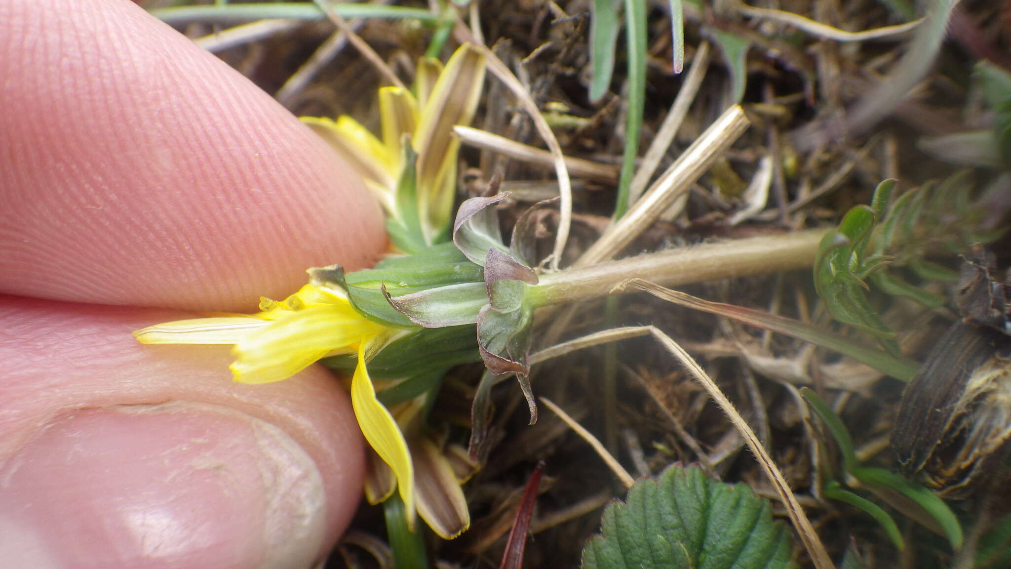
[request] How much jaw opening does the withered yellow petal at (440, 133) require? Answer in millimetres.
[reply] about 3 millimetres
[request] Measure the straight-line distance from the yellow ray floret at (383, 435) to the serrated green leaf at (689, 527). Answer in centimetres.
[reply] about 1.8 centimetres
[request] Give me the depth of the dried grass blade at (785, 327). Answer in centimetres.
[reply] about 4.0 centimetres
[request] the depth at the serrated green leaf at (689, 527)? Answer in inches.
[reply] about 1.5 inches
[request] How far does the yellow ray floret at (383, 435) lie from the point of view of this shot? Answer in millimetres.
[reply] about 33 millimetres
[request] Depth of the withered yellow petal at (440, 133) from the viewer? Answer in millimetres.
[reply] about 45 millimetres
